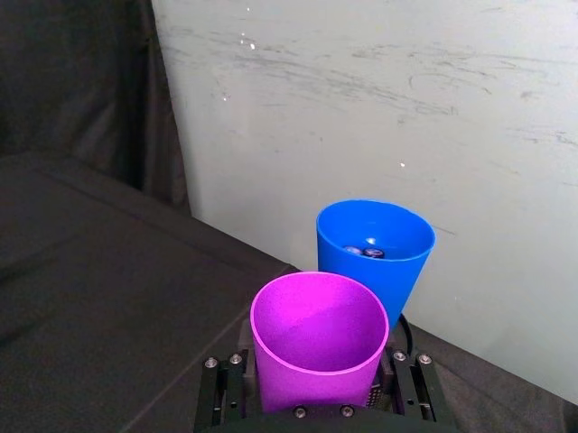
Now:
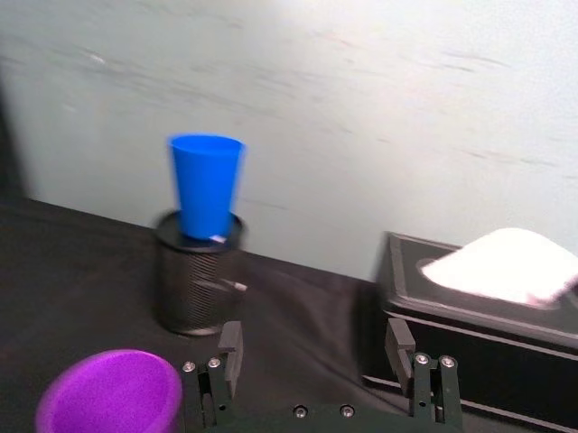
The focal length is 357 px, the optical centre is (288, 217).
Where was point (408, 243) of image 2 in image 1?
out of view
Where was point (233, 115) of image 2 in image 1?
[399, 113]
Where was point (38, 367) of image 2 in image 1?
out of view
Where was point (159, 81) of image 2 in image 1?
[313, 70]
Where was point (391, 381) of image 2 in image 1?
out of view
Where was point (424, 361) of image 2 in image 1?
on the gripper
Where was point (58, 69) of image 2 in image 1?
[216, 59]
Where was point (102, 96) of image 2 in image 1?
[255, 87]
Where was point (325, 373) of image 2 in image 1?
out of view
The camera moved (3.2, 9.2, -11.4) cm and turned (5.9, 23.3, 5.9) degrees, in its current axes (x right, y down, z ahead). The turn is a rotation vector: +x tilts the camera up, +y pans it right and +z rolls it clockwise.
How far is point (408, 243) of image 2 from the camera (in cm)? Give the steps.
Same point in image 1: out of view, so can't triangulate
Depth ~ 37.0 cm
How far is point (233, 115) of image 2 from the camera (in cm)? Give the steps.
Same point in image 1: (399, 113)
Lens distortion: small
Without the rotation = (399, 113) rotated by (-5.9, -23.3, -5.9) degrees = (241, 152)
Disparity in y = 152 - 115 = 37 px
Pixels from centre = 152 - 217 = -65 px
Depth = (focal length * move down - pixels from centre * move ahead) / disparity = (357 * 9.2 - (-65) * (-11.4)) / 37 = (3284.4 - 741) / 37 = 2543.4 / 37 = 68.7 cm
